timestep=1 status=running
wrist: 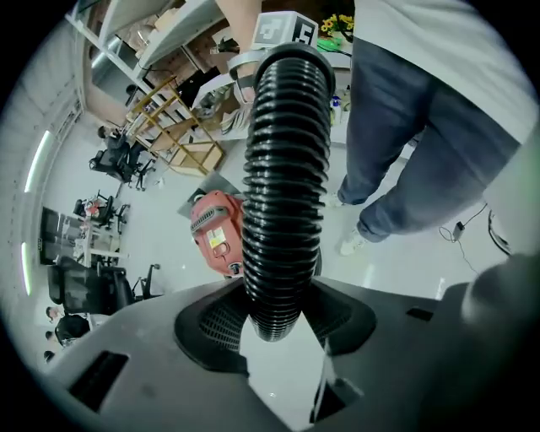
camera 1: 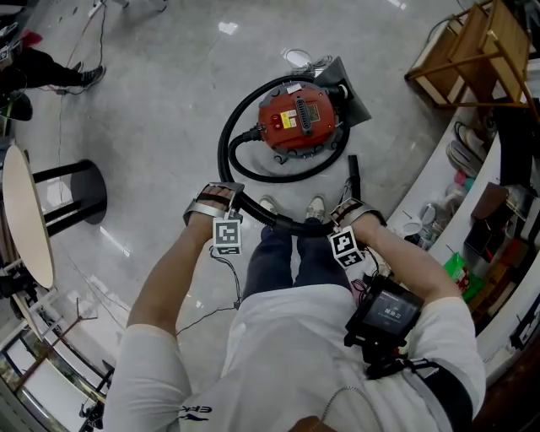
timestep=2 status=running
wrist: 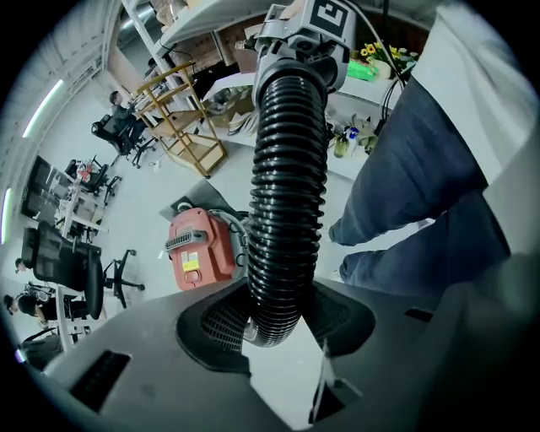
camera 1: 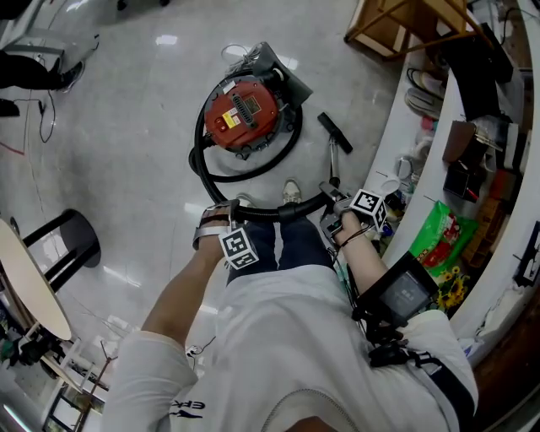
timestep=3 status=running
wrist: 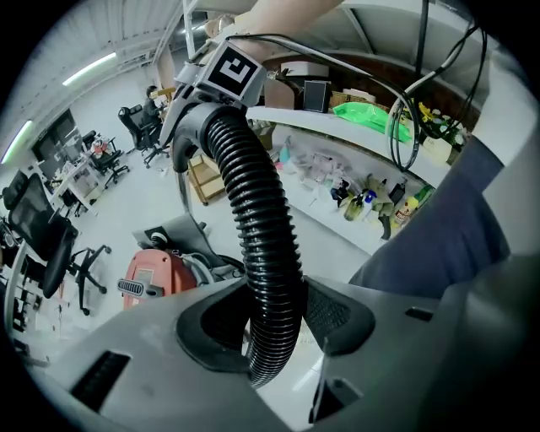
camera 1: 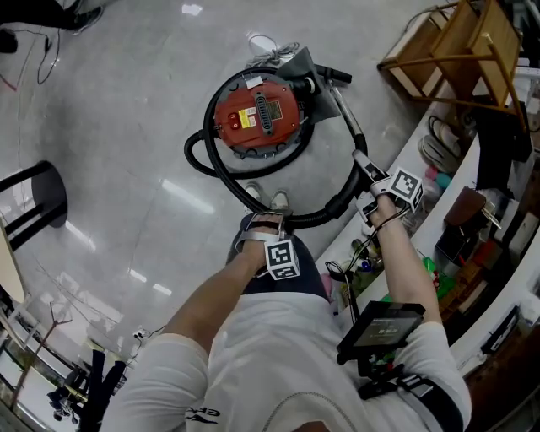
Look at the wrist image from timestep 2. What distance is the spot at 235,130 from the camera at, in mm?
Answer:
Its depth is about 844 mm.
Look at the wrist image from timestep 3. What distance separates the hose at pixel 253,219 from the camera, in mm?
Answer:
About 71 mm.
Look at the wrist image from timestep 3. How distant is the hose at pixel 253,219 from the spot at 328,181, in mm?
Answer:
779 mm
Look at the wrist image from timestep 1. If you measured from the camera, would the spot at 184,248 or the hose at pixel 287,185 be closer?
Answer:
The hose at pixel 287,185 is closer to the camera.
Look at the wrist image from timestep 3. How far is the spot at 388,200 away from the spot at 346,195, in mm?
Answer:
About 229 mm.
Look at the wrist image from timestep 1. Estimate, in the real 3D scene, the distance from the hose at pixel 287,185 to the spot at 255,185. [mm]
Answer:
I get 16 mm.
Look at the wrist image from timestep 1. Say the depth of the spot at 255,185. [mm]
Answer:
Maybe 61 mm.
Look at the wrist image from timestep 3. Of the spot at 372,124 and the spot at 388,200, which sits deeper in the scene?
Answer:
I'd go with the spot at 388,200.
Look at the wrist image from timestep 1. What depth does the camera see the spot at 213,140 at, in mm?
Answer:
Roughly 914 mm.
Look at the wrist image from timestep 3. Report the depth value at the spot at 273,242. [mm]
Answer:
The depth is 69 mm.
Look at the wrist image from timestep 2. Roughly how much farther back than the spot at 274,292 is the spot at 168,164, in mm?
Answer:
1168 mm behind.
